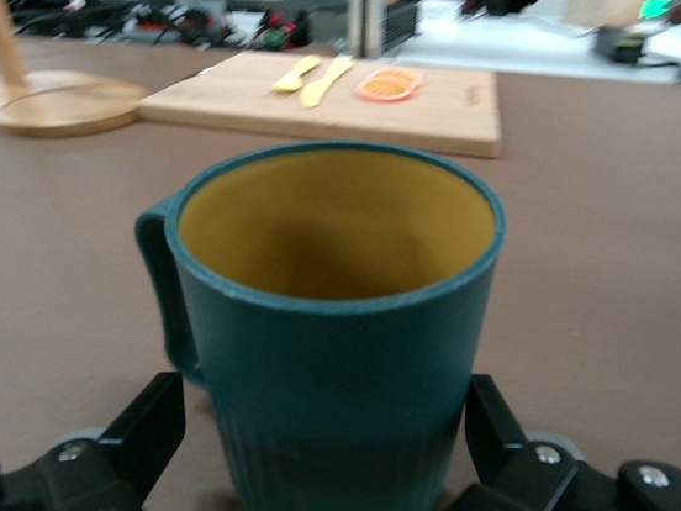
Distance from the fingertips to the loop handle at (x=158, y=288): seven centimetres.
